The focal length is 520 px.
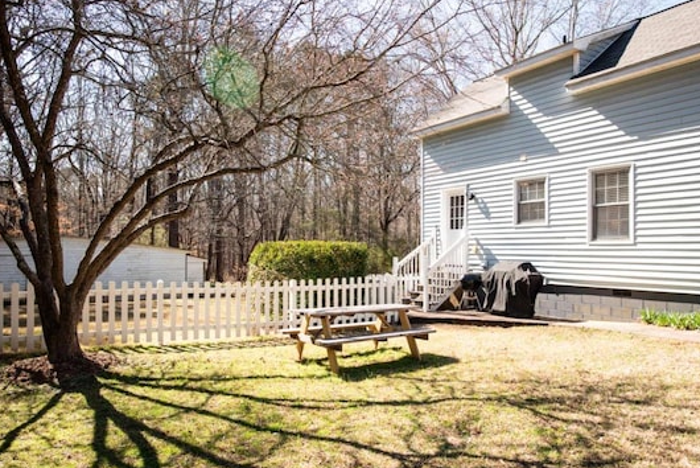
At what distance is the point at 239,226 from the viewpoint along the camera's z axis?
26.2 metres

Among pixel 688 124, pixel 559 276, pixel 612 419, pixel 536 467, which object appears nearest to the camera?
pixel 536 467

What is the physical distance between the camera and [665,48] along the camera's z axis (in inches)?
349

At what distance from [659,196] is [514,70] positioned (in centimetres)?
418

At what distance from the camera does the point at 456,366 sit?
614 cm

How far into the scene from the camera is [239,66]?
212 inches

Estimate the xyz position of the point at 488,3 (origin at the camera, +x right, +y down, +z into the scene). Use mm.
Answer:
(1326, -2209, 5027)

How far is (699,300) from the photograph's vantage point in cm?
824

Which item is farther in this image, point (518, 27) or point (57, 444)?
point (518, 27)

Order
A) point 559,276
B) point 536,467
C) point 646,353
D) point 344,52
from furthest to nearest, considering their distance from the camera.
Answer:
point 559,276
point 646,353
point 344,52
point 536,467

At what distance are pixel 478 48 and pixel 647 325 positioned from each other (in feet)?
18.8

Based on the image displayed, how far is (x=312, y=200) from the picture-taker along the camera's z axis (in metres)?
28.2

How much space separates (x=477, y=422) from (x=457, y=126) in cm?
980

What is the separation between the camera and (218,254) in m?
28.9

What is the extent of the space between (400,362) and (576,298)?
17.5 feet

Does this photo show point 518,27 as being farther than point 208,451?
Yes

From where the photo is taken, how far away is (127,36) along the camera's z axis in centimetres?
471

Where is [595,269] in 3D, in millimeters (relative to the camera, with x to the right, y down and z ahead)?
(4687, 669, 9819)

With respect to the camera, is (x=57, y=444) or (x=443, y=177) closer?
(x=57, y=444)

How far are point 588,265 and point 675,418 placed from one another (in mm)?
6257

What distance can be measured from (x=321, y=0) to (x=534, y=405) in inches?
170

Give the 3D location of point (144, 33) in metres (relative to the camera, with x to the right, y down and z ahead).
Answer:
(-1.92, -1.87, 5.01)

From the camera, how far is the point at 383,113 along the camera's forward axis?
6.34m
